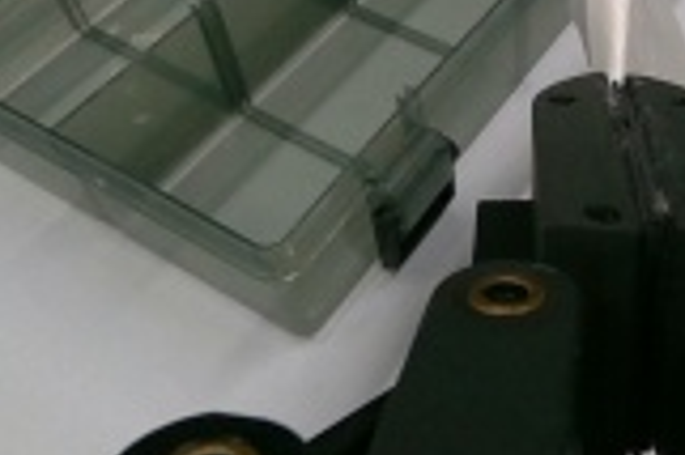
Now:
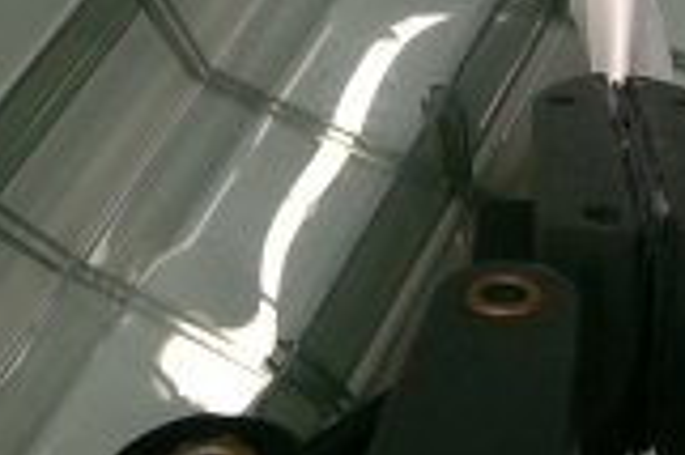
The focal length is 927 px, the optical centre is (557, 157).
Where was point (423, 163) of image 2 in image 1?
out of view
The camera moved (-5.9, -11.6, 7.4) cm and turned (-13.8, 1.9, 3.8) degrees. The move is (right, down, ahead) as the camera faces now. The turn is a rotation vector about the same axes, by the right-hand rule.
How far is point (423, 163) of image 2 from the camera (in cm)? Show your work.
Match in image 1: out of view, so can't triangulate
Estimated depth ~ 18.4 cm
